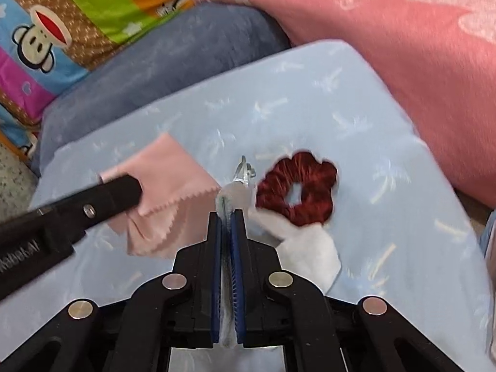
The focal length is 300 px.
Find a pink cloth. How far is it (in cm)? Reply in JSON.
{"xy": [170, 217], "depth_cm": 16.3}
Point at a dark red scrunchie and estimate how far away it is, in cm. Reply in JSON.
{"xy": [315, 177], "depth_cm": 26.3}
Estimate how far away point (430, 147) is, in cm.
38.6
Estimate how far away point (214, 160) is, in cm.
36.9
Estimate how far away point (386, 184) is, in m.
0.25
